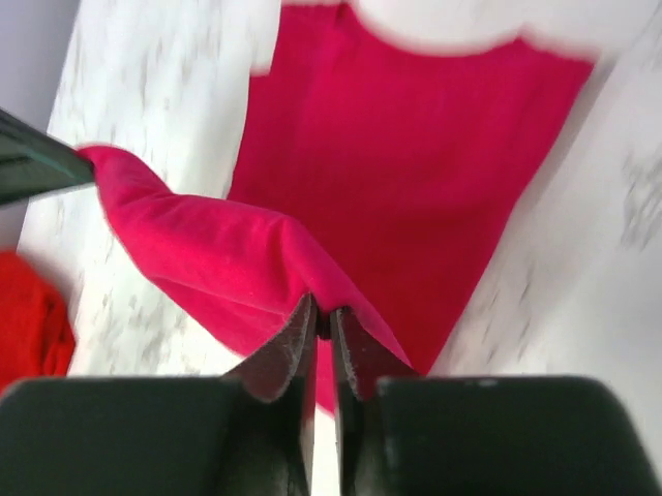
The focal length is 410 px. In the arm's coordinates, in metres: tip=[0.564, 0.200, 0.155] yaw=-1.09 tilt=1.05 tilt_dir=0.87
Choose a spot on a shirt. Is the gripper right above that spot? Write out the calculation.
Shirt: pixel (414, 164)
Where the gripper would land: (438, 292)
Offset right in the image ≈ -0.014 m
Offset up in the image ≈ 0.085 m
Image right, in the arm's axes = (cos(yaw), sin(yaw)) = (cos(-1.09), sin(-1.09)) = (0.462, -0.887)
Image up, in the arm's axes = (-sin(yaw), cos(yaw)) = (0.887, 0.462)
Move = offset right × image right + offset up × image up = -0.014 × (0.462, -0.887) + 0.085 × (0.887, 0.462) = (0.069, 0.052) m
Goal = tip + move = (0.564, 0.200) + (0.069, 0.052) = (0.633, 0.252) m
Distance to move = √(0.069² + 0.052²) = 0.086 m
Lined up (within 0.02 m)? 0.086 ≥ 0.02, so no
